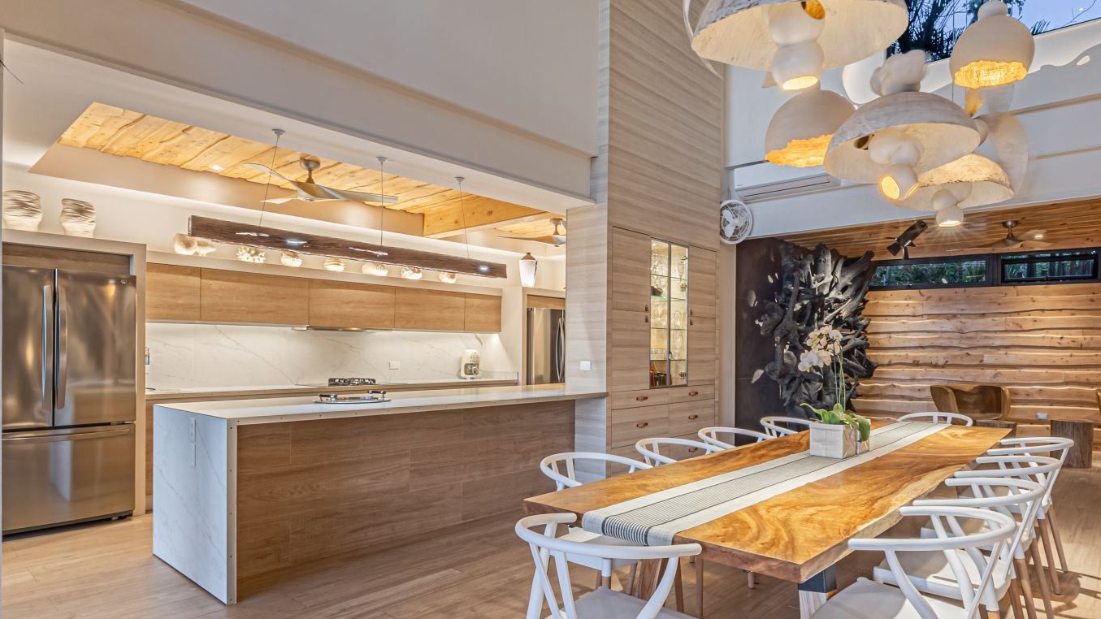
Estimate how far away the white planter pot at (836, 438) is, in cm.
320.3
